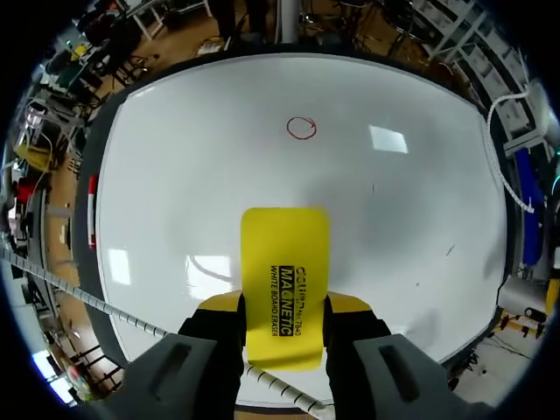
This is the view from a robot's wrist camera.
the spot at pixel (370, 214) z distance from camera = 197 mm
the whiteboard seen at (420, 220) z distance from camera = 195 mm
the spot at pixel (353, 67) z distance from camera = 215 mm
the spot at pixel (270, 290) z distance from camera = 88 mm
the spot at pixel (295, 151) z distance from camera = 205 mm
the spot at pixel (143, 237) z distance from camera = 200 mm
